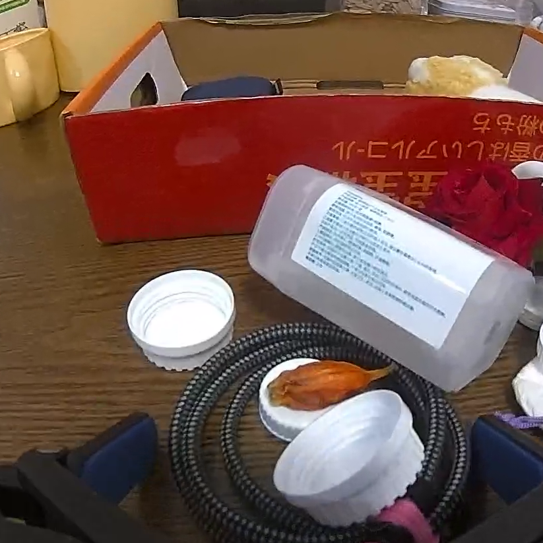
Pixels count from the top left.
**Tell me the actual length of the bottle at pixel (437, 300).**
0.088 m.

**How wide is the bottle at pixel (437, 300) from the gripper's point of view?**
0.040 m.

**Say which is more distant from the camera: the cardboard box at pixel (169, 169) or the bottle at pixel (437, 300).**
The cardboard box.

